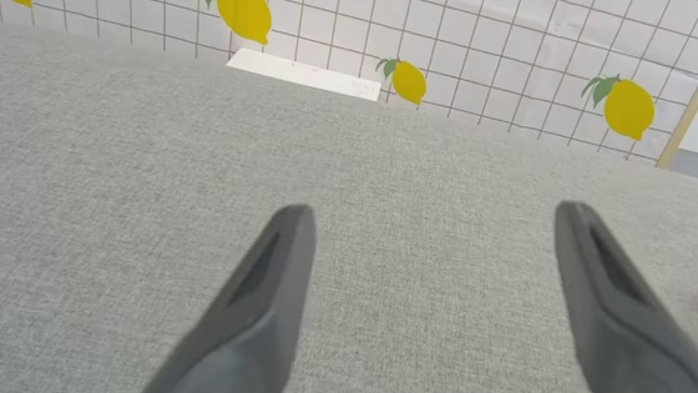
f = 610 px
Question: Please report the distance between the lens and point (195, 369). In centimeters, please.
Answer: 7.8 centimeters

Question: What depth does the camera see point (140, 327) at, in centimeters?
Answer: 21.7 centimeters

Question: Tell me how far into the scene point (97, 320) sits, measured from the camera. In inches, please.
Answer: 8.6 inches

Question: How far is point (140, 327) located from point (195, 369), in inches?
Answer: 5.9 inches

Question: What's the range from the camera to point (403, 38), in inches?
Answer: 34.2 inches

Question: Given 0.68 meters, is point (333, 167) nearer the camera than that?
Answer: yes

